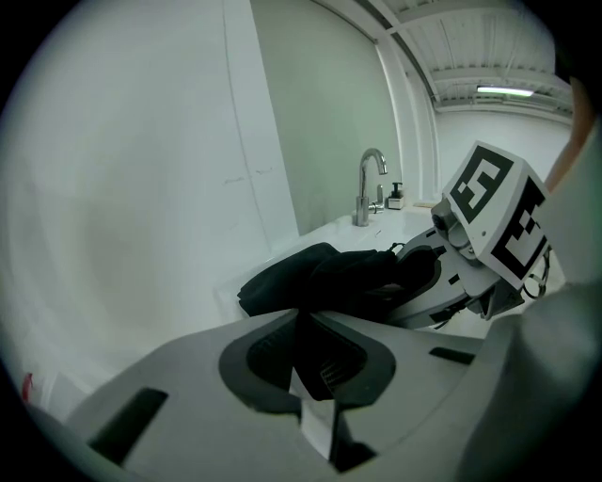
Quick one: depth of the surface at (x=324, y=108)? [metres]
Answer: 0.506
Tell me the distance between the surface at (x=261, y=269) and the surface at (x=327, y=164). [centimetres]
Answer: 52.6
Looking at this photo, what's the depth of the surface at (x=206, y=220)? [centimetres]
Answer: 25.7
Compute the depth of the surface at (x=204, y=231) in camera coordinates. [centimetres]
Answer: 25.8
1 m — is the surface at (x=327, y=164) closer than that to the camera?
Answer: Yes.
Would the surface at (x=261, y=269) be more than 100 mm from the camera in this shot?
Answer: Yes.
